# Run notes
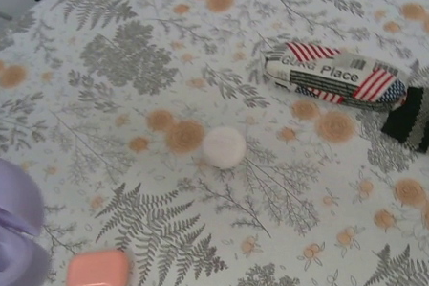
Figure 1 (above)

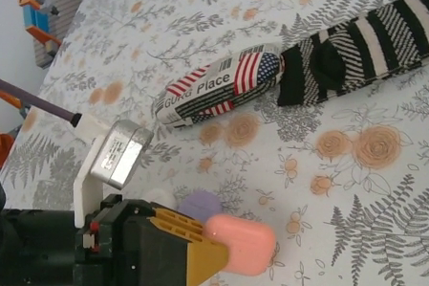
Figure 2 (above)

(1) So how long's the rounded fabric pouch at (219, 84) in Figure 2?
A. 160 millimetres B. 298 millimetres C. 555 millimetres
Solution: A
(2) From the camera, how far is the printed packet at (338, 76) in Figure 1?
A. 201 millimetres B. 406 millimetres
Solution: B
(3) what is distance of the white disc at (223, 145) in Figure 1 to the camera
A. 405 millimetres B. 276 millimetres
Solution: A
